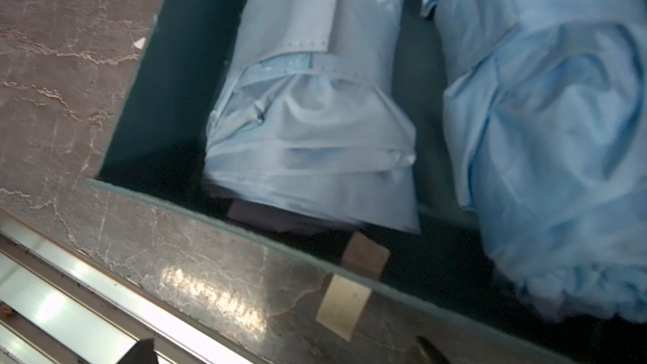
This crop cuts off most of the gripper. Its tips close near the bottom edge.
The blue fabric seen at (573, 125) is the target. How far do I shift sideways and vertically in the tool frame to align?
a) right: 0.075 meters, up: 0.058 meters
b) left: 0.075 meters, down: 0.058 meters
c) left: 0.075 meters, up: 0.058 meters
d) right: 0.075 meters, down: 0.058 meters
a)
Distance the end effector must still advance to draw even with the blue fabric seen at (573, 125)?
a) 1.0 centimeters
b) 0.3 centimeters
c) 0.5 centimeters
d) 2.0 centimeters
d)
